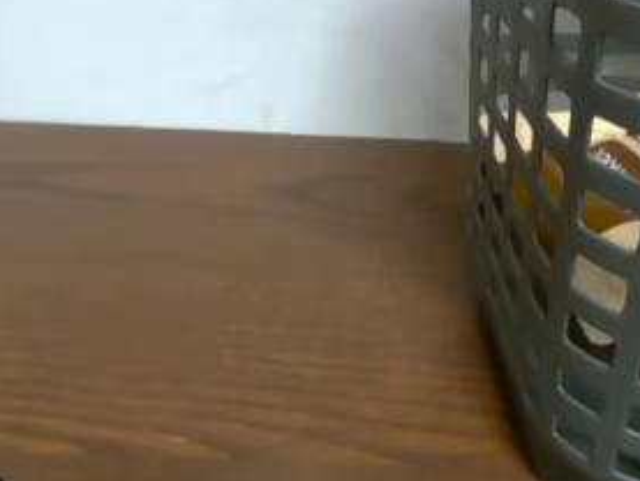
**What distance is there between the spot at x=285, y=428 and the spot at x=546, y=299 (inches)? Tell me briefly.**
About 5.3 inches.

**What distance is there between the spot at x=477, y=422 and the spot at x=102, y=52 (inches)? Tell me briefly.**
About 16.6 inches.

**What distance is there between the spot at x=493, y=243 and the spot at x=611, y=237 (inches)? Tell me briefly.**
About 4.5 inches.

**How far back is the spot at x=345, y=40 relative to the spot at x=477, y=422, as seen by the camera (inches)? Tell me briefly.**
Just about 9.5 inches.

